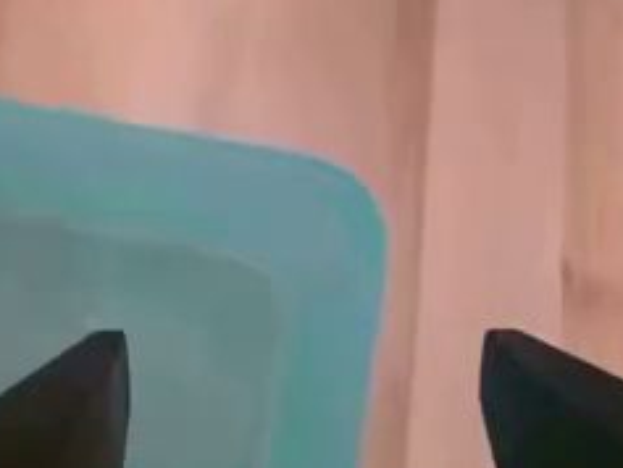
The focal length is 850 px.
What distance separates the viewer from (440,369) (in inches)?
10.03

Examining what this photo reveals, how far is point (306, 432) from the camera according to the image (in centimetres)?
24.0

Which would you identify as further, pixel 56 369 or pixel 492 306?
pixel 492 306

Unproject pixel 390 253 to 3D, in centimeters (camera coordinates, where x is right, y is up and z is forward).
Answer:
(2.3, -0.6, 26.0)

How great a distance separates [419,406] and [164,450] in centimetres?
7.5

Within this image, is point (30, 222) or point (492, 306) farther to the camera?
point (492, 306)

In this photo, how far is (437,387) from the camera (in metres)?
0.25

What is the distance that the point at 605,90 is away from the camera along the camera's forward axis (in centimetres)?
29.3

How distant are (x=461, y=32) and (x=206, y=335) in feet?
0.43

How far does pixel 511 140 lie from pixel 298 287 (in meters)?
0.09

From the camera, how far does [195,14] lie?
26.4 centimetres

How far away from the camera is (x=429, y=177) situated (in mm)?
270

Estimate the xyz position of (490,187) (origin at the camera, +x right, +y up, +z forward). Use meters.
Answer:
(0.055, 0.014, 0.274)

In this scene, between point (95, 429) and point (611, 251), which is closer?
point (95, 429)

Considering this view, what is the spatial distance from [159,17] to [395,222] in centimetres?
9.7

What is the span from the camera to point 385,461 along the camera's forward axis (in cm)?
24.4

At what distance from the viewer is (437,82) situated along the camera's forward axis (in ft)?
0.92

